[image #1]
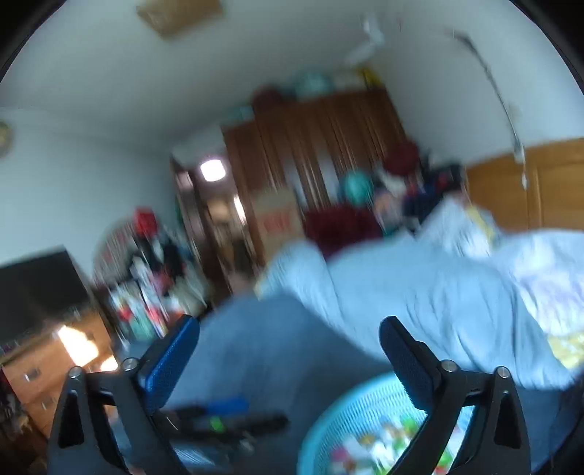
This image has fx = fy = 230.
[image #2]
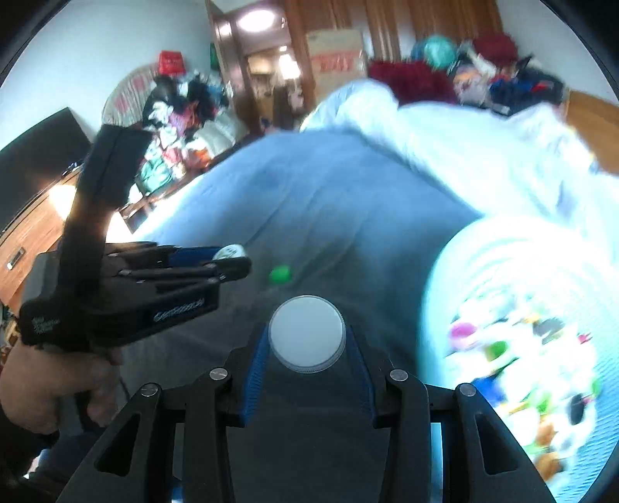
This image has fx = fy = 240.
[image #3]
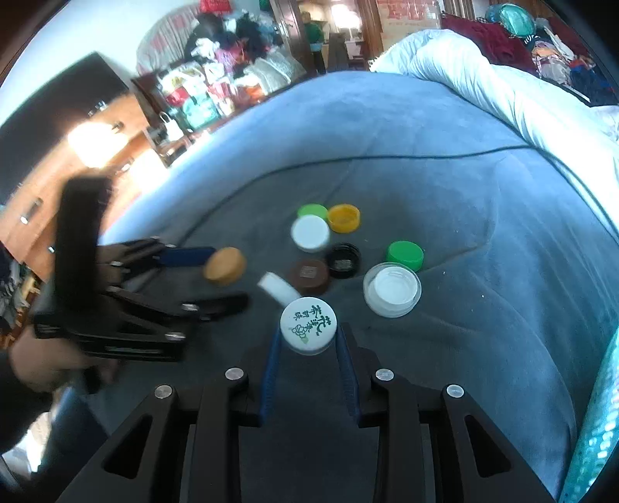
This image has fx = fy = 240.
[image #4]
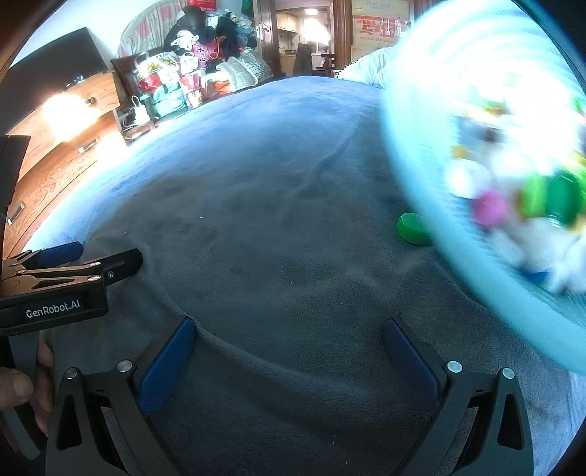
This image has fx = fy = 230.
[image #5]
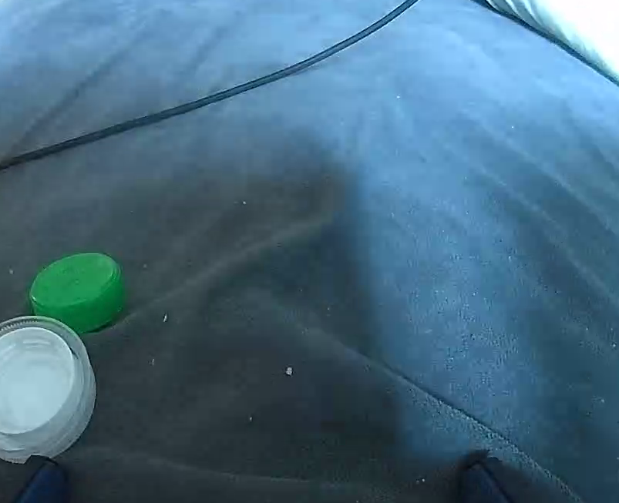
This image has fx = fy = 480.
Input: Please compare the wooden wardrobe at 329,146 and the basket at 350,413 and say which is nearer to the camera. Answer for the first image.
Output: the basket
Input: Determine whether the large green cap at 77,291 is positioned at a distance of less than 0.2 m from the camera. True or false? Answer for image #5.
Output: true
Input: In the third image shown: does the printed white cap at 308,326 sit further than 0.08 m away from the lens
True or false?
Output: true
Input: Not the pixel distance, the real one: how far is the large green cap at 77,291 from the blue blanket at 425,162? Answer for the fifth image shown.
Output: 0.15 m
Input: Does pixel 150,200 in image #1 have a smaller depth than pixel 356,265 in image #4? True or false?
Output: false
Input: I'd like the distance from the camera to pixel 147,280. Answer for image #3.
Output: 0.23 m
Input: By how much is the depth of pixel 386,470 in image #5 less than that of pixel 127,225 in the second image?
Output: 0.91 m
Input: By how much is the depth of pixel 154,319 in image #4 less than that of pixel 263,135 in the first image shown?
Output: 2.00 m
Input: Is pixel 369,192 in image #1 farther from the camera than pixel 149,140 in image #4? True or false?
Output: true
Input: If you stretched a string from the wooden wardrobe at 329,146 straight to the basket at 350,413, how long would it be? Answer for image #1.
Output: 2.23 m
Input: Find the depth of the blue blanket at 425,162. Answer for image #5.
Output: 0.21 m
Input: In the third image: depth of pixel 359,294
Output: 0.17 m
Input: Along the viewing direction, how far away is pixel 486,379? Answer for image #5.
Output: 0.13 m
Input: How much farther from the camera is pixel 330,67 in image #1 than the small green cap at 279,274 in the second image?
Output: 1.46 m
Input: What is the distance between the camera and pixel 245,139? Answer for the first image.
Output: 2.15 m
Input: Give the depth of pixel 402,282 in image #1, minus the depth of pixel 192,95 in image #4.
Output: -0.13 m
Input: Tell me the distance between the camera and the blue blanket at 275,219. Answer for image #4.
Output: 0.17 m
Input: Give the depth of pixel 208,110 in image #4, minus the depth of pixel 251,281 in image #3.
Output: 0.26 m
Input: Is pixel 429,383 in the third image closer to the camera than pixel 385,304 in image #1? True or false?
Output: true
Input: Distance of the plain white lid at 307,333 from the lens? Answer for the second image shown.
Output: 0.11 m
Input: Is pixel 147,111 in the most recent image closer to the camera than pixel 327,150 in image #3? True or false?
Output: true
